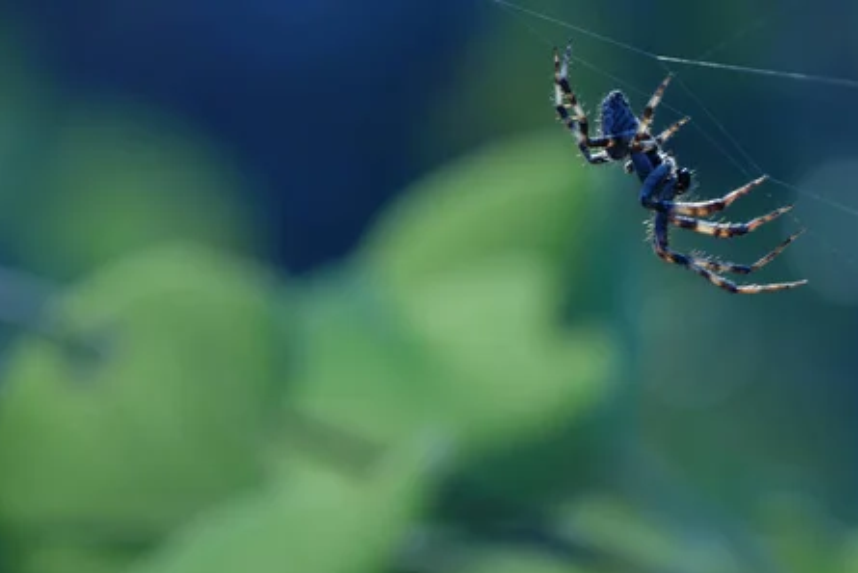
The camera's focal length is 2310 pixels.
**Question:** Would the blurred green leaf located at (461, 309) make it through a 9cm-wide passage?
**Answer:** yes

